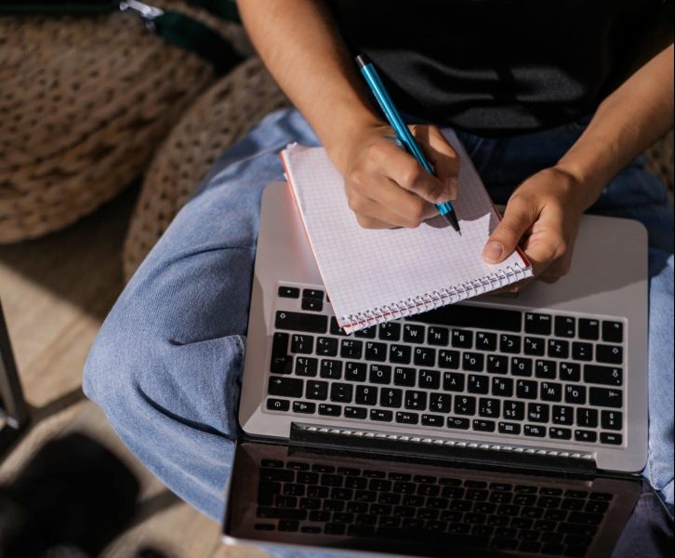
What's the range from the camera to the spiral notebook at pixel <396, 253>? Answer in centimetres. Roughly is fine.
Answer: roughly 88 centimetres
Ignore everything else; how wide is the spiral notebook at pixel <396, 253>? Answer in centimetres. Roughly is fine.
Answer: roughly 15 centimetres
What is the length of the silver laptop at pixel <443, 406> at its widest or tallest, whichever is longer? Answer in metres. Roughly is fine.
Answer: roughly 0.30 metres
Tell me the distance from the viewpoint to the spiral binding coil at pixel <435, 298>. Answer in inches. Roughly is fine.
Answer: roughly 34 inches
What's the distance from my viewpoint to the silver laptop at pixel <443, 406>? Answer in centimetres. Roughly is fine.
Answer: roughly 89 centimetres
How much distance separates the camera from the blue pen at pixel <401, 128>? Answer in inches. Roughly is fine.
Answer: roughly 34 inches
